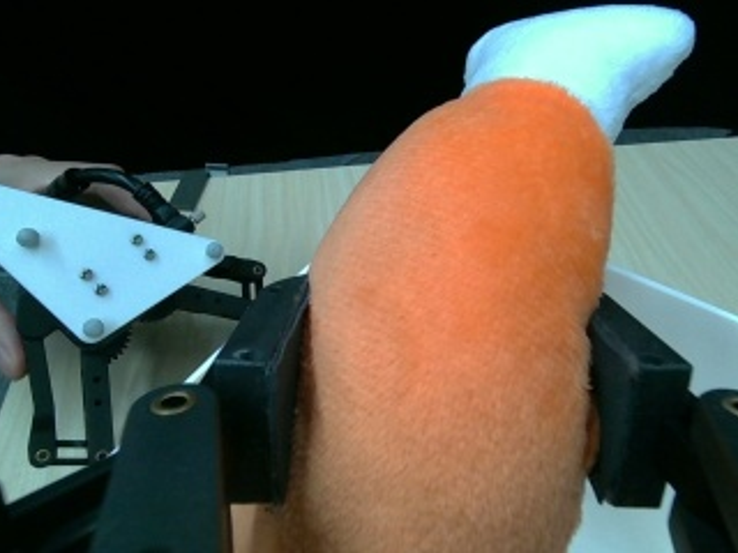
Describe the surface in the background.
It is a light, wood-grained tabletop.
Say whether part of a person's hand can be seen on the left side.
Yes, it can.
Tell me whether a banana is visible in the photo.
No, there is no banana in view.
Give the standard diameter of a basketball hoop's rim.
A standard basketball rim is 18 inches, or about 46 cm, across.
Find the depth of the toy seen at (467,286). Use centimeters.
about 7.4cm
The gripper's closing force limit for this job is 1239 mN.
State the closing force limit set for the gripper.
The closing force limit is 1239 mN.
